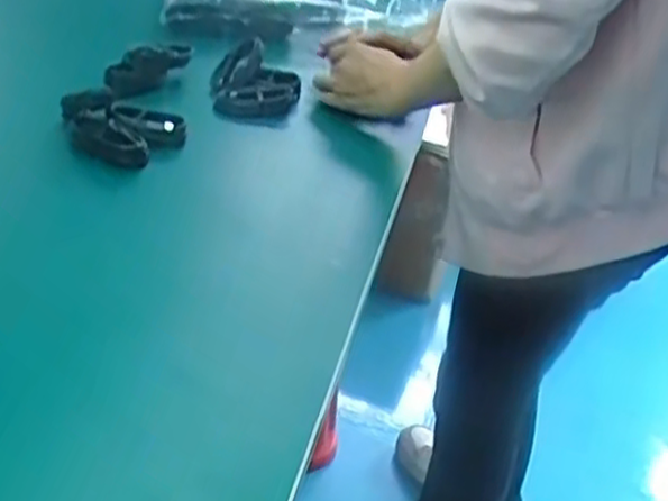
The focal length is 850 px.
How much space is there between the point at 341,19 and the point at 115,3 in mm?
246

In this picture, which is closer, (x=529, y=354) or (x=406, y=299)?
(x=529, y=354)

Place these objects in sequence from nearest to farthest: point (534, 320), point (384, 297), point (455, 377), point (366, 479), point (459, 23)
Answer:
point (459, 23) → point (534, 320) → point (455, 377) → point (366, 479) → point (384, 297)

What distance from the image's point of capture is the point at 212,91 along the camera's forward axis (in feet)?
2.587

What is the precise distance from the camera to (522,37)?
22.83 inches

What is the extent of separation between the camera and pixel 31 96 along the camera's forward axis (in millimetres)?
763

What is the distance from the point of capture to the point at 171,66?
2.709 ft

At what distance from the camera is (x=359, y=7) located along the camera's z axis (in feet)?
2.936

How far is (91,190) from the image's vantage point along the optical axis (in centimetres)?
64.1

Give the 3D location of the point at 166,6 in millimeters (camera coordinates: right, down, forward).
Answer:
(-180, -263, 915)

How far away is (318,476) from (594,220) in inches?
29.34

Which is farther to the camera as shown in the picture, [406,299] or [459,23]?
[406,299]

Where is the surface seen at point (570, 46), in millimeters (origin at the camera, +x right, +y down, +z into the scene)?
(161, -139, 585)

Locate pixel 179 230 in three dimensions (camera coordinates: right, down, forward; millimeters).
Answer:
(-116, -15, 636)

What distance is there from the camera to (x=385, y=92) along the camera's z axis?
774 millimetres

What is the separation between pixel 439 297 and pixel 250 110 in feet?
3.211

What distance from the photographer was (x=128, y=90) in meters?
0.771

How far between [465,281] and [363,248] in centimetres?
20.1

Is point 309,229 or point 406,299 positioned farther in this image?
point 406,299

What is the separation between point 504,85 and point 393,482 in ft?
2.821

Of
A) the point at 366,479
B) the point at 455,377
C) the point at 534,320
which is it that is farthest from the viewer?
the point at 366,479

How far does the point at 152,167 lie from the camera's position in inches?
27.17

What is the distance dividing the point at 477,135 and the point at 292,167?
16.1 centimetres
